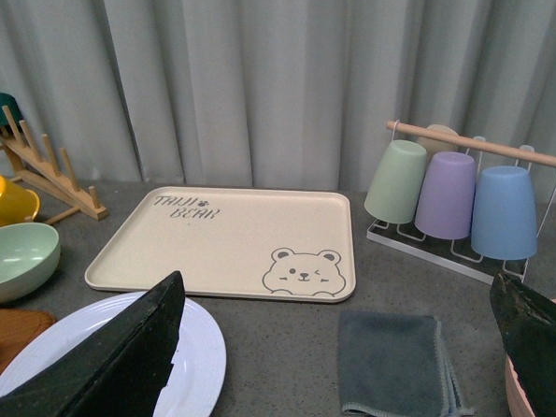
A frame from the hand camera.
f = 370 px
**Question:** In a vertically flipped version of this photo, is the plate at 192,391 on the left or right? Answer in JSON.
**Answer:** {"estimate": "left"}

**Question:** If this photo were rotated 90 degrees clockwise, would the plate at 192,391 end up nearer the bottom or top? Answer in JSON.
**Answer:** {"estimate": "top"}

